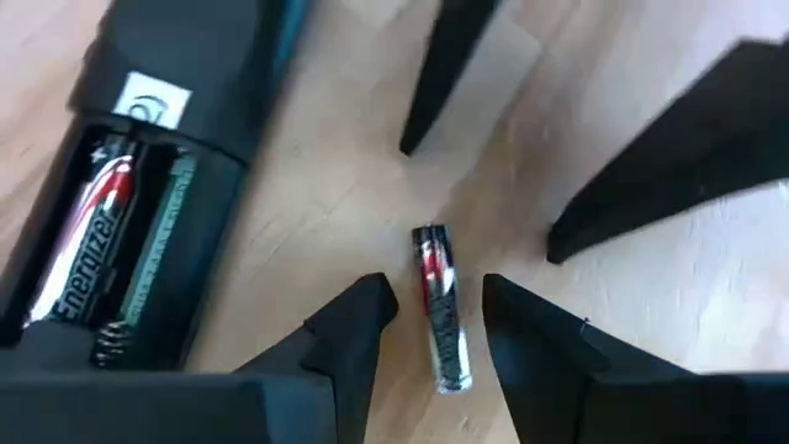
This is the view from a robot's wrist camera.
If the image is covered over from the top downward, is the black remote hidden before the loose battery near 439,307?
A) no
B) yes
Answer: B
If you tore the picture into two strips with a vertical tear separating the loose battery near 439,307 from the black remote, which strip would the loose battery near 439,307 be on, the right or left strip?
A) left
B) right
Answer: B
Which direction, right or left, would the black remote need to go to end up on the other side of the loose battery near 439,307 as seen by the camera?
A) right
B) left
Answer: A
Treating the image as a 2D array with row 0 at the bottom, is the black remote in a lower-numbered row than the loose battery near 439,307?
A) yes
B) no
Answer: B
